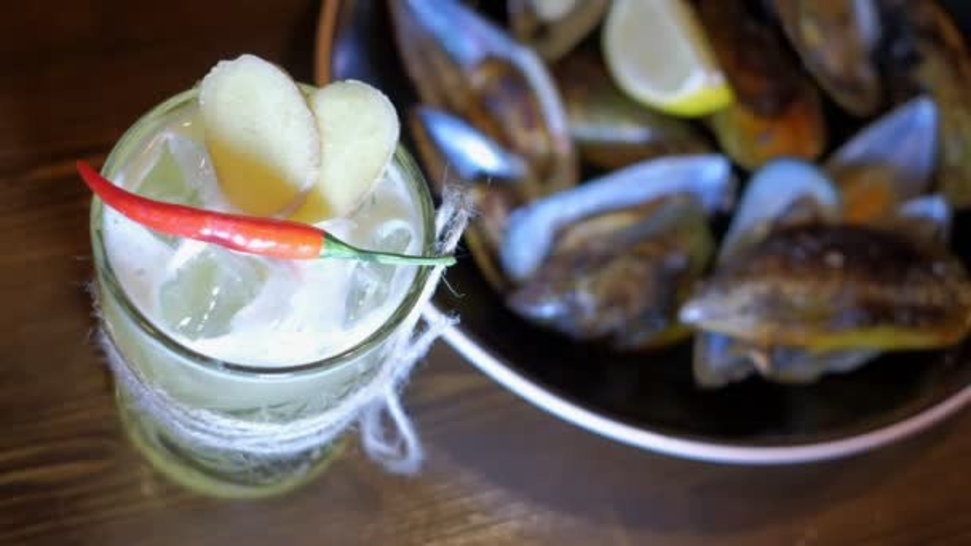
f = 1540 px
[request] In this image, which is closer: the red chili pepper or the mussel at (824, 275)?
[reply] red chili pepper
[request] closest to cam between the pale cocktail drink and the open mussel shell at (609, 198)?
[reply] pale cocktail drink
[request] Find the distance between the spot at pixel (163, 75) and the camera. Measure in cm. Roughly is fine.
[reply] 48
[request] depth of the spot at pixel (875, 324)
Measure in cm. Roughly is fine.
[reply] 46
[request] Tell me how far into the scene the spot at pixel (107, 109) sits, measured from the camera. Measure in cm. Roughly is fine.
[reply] 47
